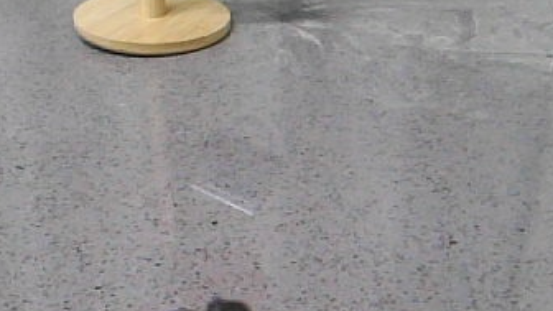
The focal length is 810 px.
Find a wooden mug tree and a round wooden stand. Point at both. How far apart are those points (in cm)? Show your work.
Wooden mug tree: pixel (155, 18), depth ≈ 64.8 cm
Round wooden stand: pixel (111, 23), depth ≈ 63.8 cm
Gap in the image plane ≈ 3.5 cm
Depth gap = 64.8 − 63.8 = 1.0 cm
Total distance = √(gap in the image plane² + depth gap²) = √(3.5² + 1.0²) = 3.6 cm
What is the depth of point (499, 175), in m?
0.445
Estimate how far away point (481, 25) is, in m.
0.660
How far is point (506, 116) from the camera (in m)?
0.510
